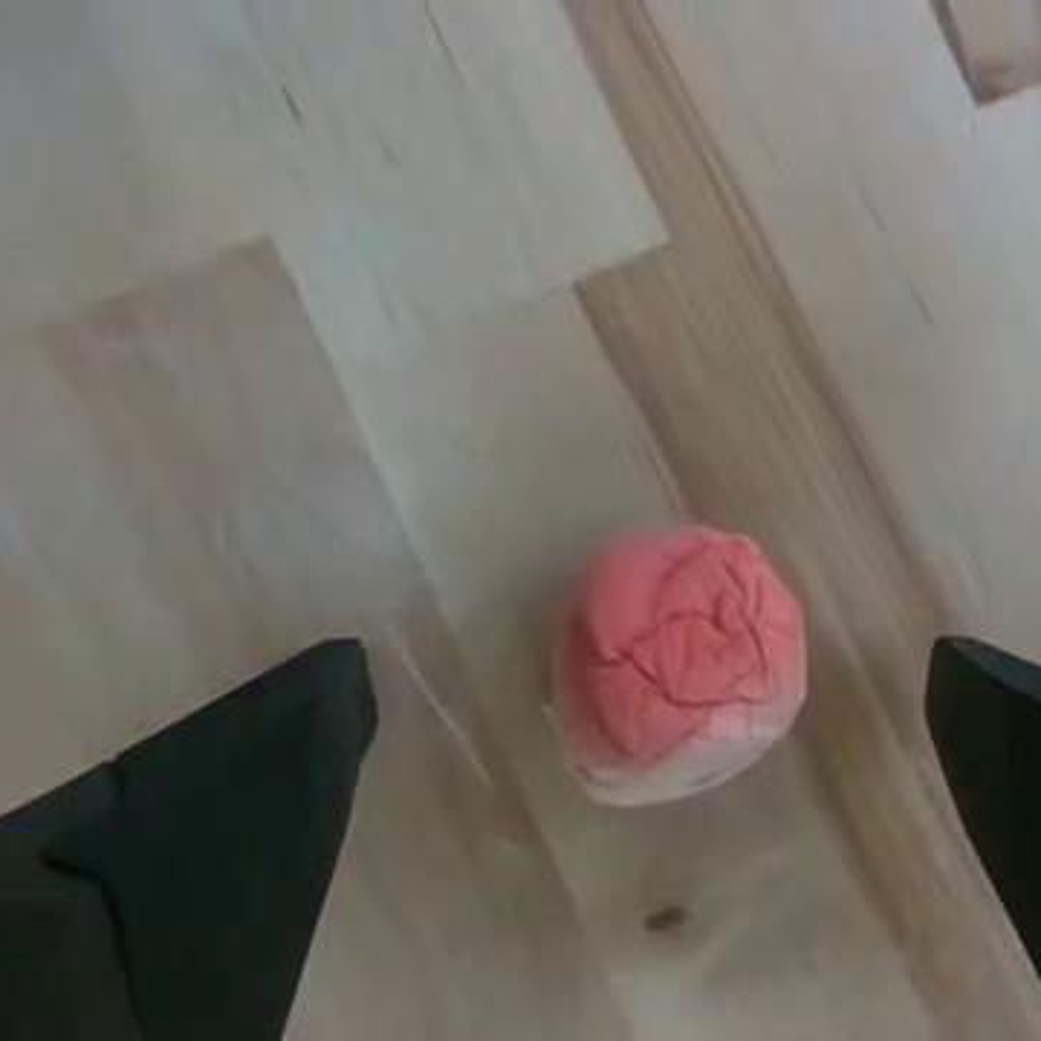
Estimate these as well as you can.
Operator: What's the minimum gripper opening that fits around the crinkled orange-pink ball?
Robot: 2.8 centimetres
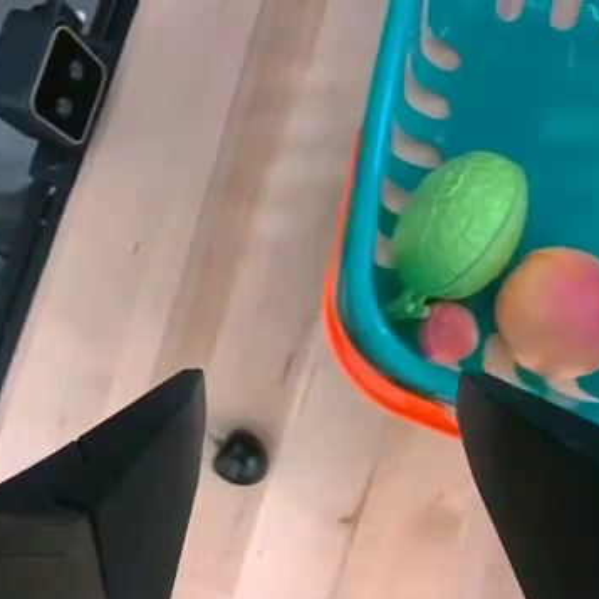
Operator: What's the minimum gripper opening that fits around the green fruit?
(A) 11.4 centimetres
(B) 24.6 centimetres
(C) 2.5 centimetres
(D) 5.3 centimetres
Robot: D
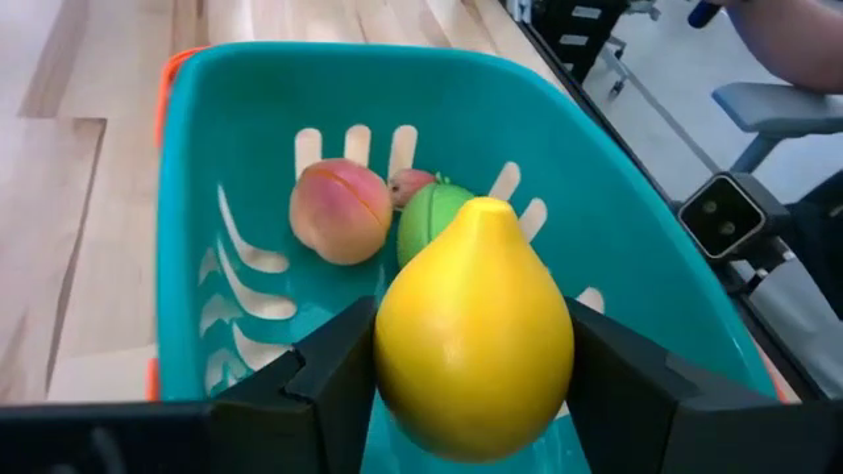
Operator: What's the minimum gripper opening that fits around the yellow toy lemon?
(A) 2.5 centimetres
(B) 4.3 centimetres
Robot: B
